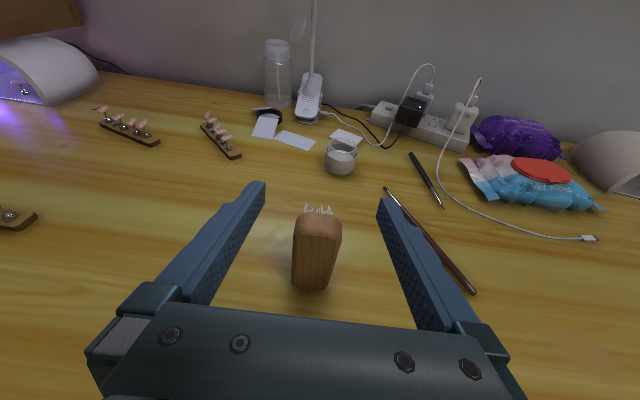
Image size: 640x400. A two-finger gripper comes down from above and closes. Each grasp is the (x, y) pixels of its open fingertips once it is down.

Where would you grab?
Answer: [[283, 224], [354, 272]]

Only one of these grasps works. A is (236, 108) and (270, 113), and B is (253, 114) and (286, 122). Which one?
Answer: B

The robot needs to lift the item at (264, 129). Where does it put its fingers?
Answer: [[248, 118], [285, 125]]

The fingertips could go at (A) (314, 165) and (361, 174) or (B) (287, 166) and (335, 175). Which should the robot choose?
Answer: A

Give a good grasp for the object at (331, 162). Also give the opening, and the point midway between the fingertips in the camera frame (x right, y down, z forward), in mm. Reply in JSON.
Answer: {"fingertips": [[316, 161], [356, 178]], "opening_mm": 67, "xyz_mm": [25, -46, 355]}

